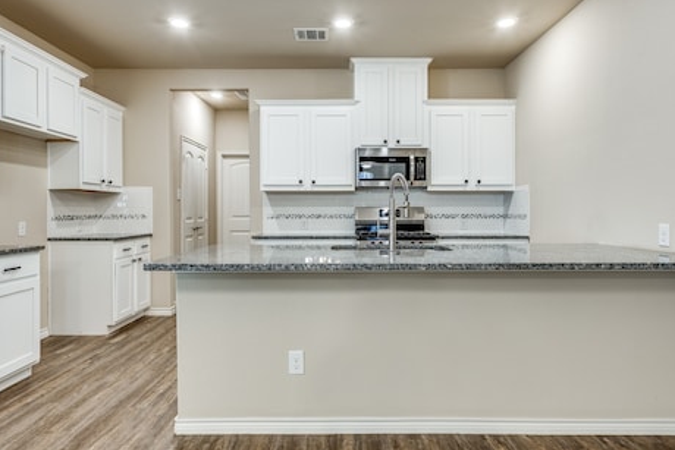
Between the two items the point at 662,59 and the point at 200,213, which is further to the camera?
the point at 200,213

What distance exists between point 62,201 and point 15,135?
825 millimetres

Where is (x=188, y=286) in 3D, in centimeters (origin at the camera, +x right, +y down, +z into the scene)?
(-78, 32, 232)

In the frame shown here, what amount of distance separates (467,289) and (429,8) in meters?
2.27

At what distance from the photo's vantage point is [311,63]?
181 inches

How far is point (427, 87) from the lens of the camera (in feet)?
15.2

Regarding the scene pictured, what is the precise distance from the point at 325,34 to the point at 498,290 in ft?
8.89

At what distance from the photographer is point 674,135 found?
2.37m

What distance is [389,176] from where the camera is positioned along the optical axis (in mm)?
4414

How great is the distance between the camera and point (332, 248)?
9.26ft

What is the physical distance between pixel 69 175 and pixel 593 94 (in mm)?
4476

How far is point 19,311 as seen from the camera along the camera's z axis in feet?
9.68

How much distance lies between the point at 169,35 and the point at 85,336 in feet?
9.38

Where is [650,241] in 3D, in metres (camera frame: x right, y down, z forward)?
(1.84, 0.09, 2.56)

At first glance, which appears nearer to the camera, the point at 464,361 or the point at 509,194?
the point at 464,361

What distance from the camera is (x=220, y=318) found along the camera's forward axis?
233 cm

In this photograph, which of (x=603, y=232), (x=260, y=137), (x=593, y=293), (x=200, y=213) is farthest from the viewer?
(x=200, y=213)

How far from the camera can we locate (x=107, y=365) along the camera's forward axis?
11.0 ft

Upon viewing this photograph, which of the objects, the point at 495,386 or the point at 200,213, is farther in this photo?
the point at 200,213

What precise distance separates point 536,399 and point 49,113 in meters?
4.05

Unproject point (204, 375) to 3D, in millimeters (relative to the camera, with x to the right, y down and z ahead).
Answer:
(-700, 794, 2338)

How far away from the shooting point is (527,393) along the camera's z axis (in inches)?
91.4

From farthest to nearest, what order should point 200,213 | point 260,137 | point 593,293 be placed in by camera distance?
point 200,213 > point 260,137 > point 593,293
